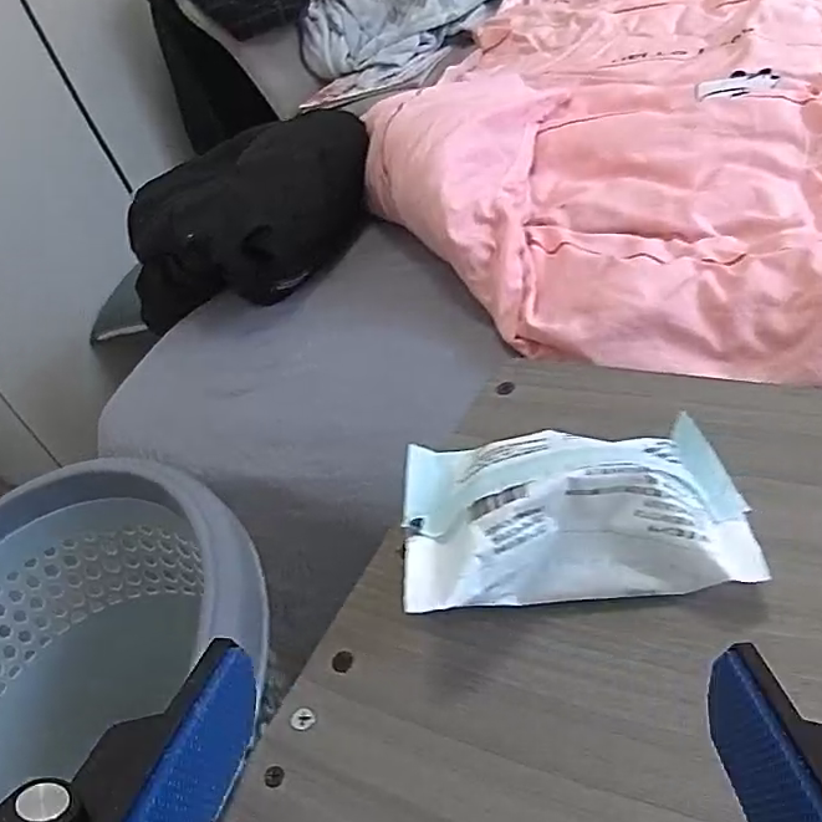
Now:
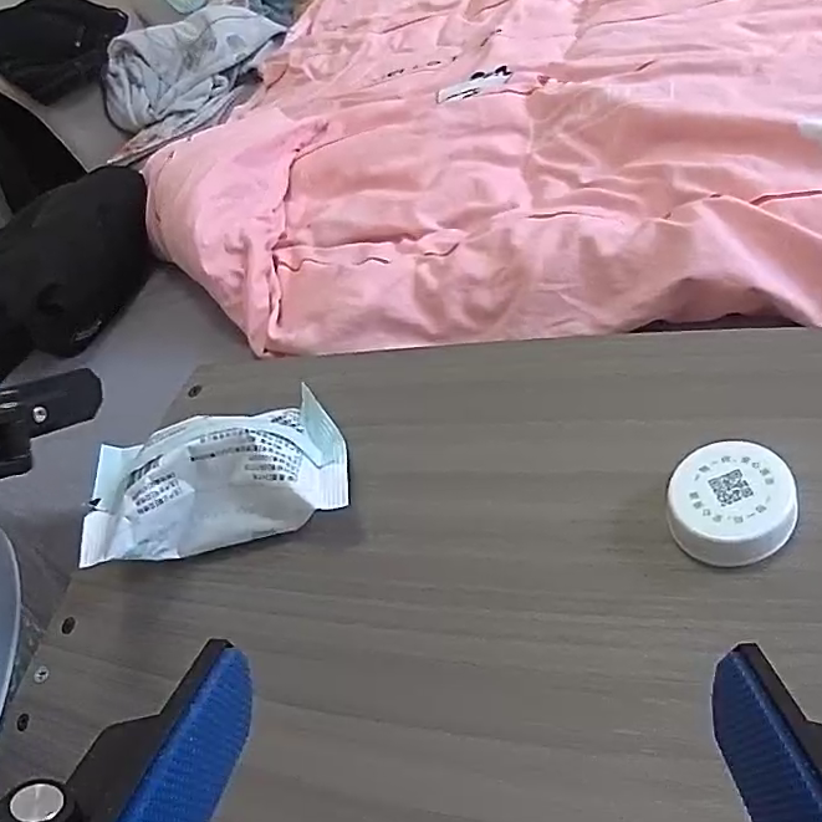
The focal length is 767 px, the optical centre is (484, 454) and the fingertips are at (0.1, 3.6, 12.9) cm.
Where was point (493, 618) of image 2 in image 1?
out of view
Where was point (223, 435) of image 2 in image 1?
[616, 470]
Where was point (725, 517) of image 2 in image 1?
out of view
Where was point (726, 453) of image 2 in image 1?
out of view
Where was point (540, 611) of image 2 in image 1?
out of view
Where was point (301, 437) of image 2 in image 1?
[691, 479]
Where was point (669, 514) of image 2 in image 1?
out of view
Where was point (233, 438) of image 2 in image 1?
[627, 475]
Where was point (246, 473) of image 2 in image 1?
[638, 520]
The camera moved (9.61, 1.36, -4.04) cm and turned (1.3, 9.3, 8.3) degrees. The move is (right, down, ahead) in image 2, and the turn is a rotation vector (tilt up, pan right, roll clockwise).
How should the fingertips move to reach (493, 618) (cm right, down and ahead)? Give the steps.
In image 1: out of view, so can't triangulate
Depth ≈ 22.5 cm
Right of the camera = (x - centre x) · depth / focal length = (493 - 484) · 22.5 / 767 = 0.3 cm
Down from the camera = (y - centre y) · depth / focal length = (618 - 454) · 22.5 / 767 = 4.8 cm
From the fingertips = (right, down, depth) - fingertips = (0.3, 4.8, 22.5) - (0.1, 3.6, 12.9) = (0.2, 1.2, 9.6) cm
If I closed now, would that point be between the fingertips? no
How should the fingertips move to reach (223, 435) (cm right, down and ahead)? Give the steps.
In image 1: (616, 470)
Lens distortion: small
Corrected for the turn = (616, 470) rotated by (-1.3, -9.3, -8.3) degrees = (493, 477)
Parallax in x = 493 - 223 = 270 px
Pixels from centre = 493 - 484 = 9 px
Depth = (focal length · move right - pixels from centre · move ahead) / parallax = (767 · 9.61 - 9 · (-4.04)) / 270 = (7370.87 - (-36.36)) / 270 = 7407.23 / 270 = 27.4 cm
Right of the camera ≈ -9.7 cm
Down from the camera ≈ -0.7 cm
From the fingertips = (right, down, depth) - fingertips = (-9.7, -0.7, 27.4) - (0.1, 3.6, 12.9) = (-9.8, -4.3, 14.5) cm
If I closed now, would that point be between the fingertips? no
